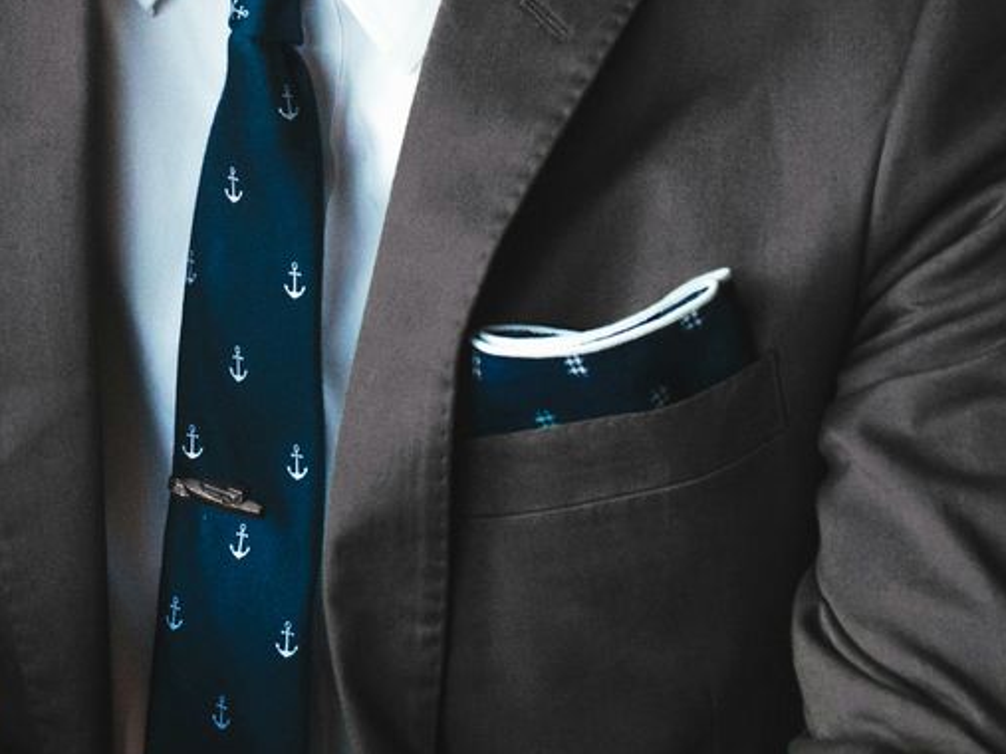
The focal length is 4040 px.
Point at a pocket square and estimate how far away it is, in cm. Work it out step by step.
Location: (606, 360)
Opposite edges: (463, 403), (747, 324)
Size in pixels = sqrt((747 - 463)^2 + (403 - 324)^2) = 295 px
Actual size: about 8.5 cm
Depth = focal length * actual size / size in pixels = 4040 * 8.5 / 295 = 116.4 cm
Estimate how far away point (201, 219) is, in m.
1.25
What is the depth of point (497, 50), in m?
1.16
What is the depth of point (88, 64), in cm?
124.0
